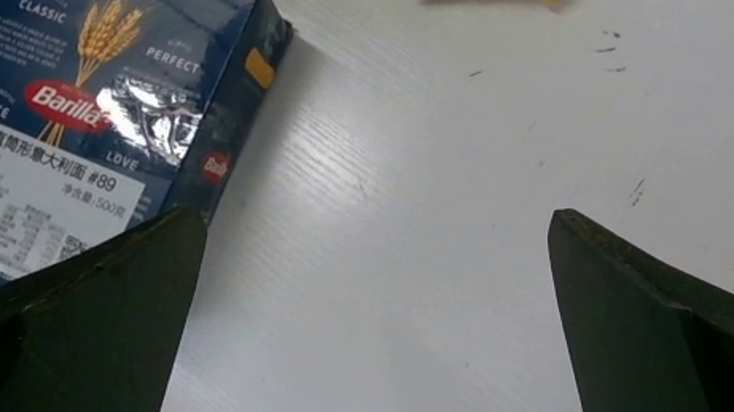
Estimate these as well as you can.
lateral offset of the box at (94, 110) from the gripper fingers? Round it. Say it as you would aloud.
Fifteen centimetres to the left
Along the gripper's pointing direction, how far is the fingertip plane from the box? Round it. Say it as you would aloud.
Thirteen centimetres
